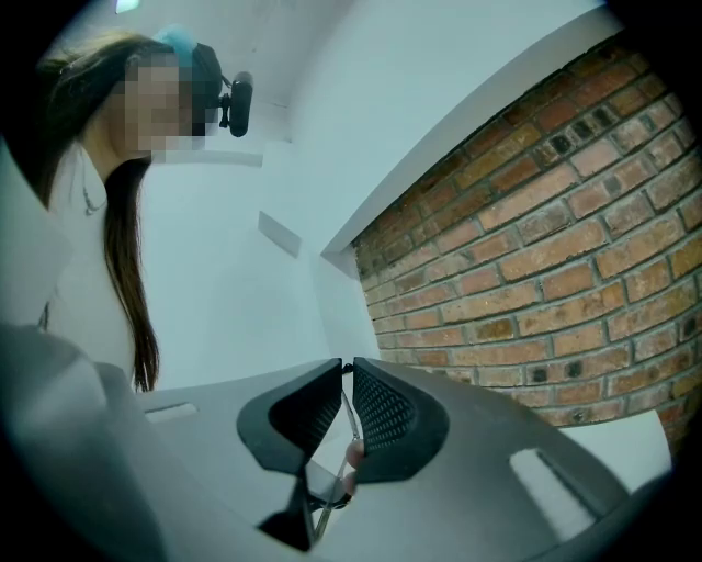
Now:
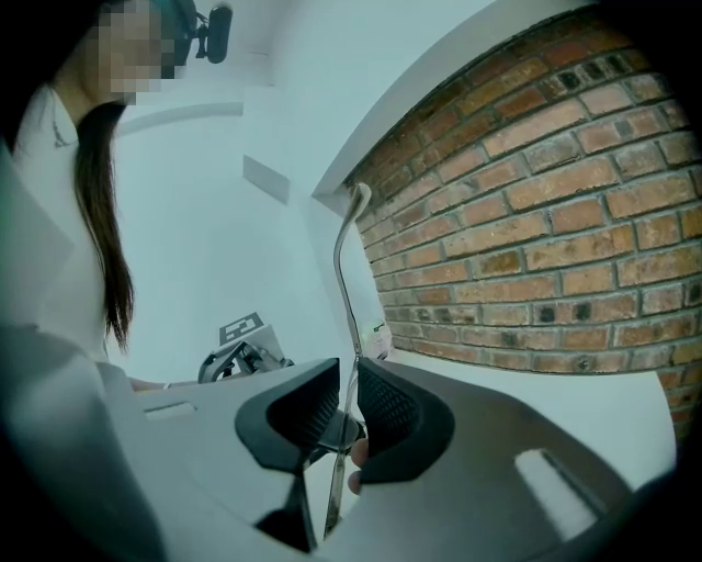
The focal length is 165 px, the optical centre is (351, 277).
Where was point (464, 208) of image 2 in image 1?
[460, 277]
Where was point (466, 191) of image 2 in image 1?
[462, 262]
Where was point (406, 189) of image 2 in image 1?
[407, 256]
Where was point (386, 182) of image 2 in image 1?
[389, 248]
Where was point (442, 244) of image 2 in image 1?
[440, 310]
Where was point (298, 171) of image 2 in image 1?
[309, 230]
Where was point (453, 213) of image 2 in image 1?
[450, 282]
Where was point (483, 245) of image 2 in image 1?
[478, 313]
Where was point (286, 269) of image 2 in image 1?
[292, 323]
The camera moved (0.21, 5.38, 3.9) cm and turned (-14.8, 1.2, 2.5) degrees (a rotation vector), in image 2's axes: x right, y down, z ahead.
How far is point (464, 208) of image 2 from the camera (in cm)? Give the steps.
Match in image 1: (460, 277)
Lens distortion: too large to triangulate
Estimated depth ≈ 31.8 cm
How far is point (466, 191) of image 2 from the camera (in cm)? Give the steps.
Match in image 1: (462, 262)
Lens distortion: too large to triangulate
Estimated depth ≈ 30.2 cm
